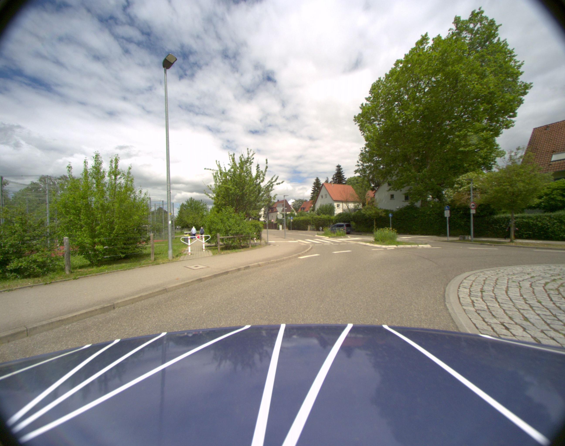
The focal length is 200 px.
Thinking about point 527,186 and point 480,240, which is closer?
point 527,186

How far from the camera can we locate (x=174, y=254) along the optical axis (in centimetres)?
1138

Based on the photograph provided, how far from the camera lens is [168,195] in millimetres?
8123

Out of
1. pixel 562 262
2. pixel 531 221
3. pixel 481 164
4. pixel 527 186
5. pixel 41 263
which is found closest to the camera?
pixel 41 263

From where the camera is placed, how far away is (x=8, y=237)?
545cm

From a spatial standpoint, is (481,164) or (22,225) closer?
(22,225)

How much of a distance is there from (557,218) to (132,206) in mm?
27682

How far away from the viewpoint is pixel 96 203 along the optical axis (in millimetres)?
6590

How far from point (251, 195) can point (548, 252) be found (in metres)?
18.1

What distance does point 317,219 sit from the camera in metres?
41.5

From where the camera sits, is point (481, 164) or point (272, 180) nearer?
point (272, 180)

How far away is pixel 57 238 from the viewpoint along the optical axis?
593cm

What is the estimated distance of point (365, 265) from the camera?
785cm

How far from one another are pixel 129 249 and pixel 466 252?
17062mm

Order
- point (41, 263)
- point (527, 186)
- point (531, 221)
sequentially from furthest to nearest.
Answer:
point (531, 221) > point (527, 186) > point (41, 263)

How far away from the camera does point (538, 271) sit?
6529mm

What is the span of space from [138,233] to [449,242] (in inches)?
863

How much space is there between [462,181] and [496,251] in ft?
38.5

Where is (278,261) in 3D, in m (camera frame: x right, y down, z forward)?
(-0.24, 1.61, 8.85)

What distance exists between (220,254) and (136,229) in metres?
3.87

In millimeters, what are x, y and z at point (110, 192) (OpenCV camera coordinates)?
(-6171, -1167, 7066)

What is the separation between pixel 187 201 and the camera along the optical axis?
2992 inches

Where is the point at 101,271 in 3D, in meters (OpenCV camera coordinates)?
(-6.24, 1.58, 6.81)
